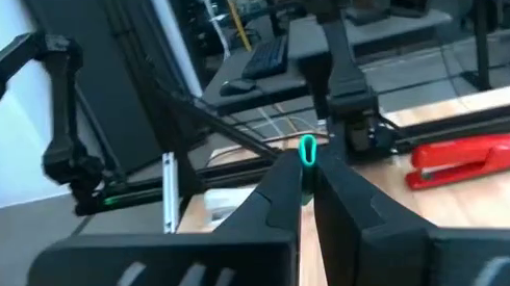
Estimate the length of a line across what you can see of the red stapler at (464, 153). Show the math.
Physical size ≈ 6.3 cm
Opposite edges: (462, 138), (469, 179)
Size in the image = √((469 − 462)² + (179 − 138)²) = 42 px
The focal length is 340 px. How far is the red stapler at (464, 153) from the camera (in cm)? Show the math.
Distance = focal length × physical size / size in the image = 340 × 6.3 / 42 = 51.0 cm
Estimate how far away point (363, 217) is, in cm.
6.3
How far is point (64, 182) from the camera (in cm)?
68.6
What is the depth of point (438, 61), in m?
3.110
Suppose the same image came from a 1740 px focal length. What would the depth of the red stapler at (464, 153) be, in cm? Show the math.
Distance = focal length × physical size / size in the image = 1740 × 6.3 / 42 = 261.0 cm
